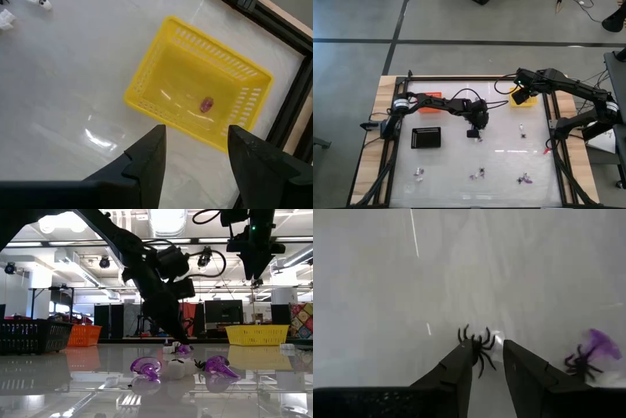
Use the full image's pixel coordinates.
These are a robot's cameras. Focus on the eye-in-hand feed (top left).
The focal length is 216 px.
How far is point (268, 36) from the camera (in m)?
0.33
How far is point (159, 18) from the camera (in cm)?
29.7
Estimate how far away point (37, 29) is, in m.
0.27
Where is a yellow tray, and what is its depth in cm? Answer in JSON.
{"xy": [196, 99], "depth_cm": 30.4}
